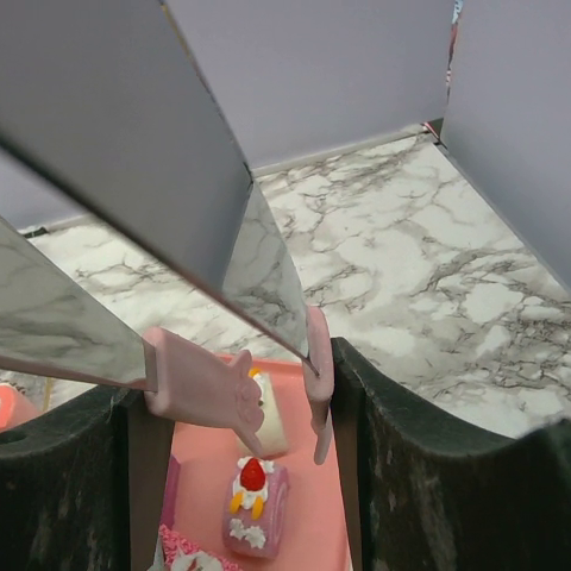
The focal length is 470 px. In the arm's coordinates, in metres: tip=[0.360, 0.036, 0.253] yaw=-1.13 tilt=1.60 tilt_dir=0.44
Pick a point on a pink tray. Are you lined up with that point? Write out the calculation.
Pink tray: at (315, 544)
Going straight down, the gripper lands at: (314, 541)
Offset right in the image ≈ 0.001 m
Offset up in the image ≈ -0.003 m
Image right, in the arm's axes = (cos(yaw), sin(yaw)) = (cos(-1.13), sin(-1.13)) = (0.427, -0.904)
Image up, in the arm's axes = (-sin(yaw), cos(yaw)) = (0.904, 0.427)
Move = offset right × image right + offset up × image up = 0.001 × (0.427, -0.904) + (-0.003) × (0.904, 0.427) = (-0.002, -0.002) m
Target = tip + move = (0.360, 0.036) + (-0.002, -0.002) = (0.358, 0.034) m
Length of the move = √((-0.002)² + (-0.002)²) = 0.003 m
Lined up (within 0.02 m)? 0.003 < 0.02, so yes
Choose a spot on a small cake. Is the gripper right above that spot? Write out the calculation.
Small cake: at (257, 490)
Going straight down, the gripper lands at: (314, 541)
Offset right in the image ≈ -0.032 m
Offset up in the image ≈ 0.018 m
Image right, in the arm's axes = (cos(yaw), sin(yaw)) = (cos(-1.13), sin(-1.13)) = (0.427, -0.904)
Image up, in the arm's axes = (-sin(yaw), cos(yaw)) = (0.904, 0.427)
Move = offset right × image right + offset up × image up = -0.032 × (0.427, -0.904) + 0.018 × (0.904, 0.427) = (0.003, 0.037) m
Target = tip + move = (0.360, 0.036) + (0.003, 0.037) = (0.363, 0.073) m
Length of the move = √(0.003² + 0.037²) = 0.037 m
Lined up (within 0.02 m)? 0.037 ≥ 0.02, so no
